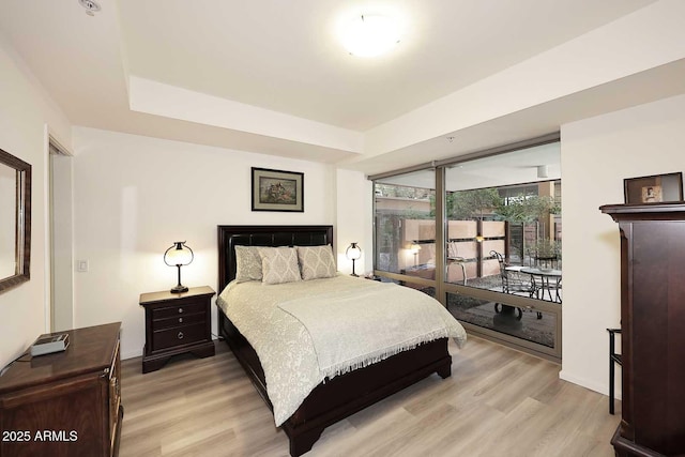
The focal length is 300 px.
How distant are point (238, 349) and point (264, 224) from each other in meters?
1.68

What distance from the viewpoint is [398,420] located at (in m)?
2.15

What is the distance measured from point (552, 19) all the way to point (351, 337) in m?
2.42

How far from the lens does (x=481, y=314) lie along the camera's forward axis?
3789 millimetres

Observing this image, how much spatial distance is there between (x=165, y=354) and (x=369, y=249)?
10.6 feet

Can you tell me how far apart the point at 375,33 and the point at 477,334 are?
3.47 metres

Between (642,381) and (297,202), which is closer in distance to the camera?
(642,381)

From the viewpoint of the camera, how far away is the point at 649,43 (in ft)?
5.70

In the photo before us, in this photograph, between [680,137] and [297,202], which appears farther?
[297,202]

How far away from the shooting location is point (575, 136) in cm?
257

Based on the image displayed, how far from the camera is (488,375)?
2762mm

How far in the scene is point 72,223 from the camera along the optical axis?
288 cm

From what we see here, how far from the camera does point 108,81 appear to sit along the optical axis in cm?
209

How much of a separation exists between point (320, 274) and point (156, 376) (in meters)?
1.88

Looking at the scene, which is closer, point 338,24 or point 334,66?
point 338,24

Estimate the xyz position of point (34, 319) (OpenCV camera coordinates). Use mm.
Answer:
(-1953, 577, 1890)

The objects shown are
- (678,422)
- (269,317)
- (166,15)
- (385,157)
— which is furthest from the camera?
(385,157)

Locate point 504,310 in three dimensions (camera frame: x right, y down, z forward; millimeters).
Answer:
(1945, 988, 3570)

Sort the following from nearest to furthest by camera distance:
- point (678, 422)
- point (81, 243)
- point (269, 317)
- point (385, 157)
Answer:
point (678, 422), point (269, 317), point (81, 243), point (385, 157)

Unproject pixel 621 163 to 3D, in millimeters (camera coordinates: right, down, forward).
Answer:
(2184, -511, 2332)

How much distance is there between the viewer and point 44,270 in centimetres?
206

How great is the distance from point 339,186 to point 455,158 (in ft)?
5.56

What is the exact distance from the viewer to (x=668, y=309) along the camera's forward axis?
136 centimetres
